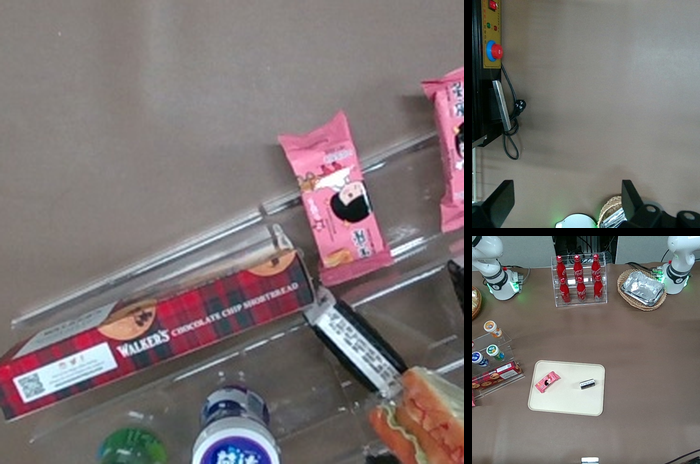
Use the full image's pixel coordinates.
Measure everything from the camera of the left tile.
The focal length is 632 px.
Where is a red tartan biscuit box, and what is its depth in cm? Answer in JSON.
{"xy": [151, 337], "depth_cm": 43.9}
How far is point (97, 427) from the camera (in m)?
0.540
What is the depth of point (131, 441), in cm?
45.4
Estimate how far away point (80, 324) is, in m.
0.472
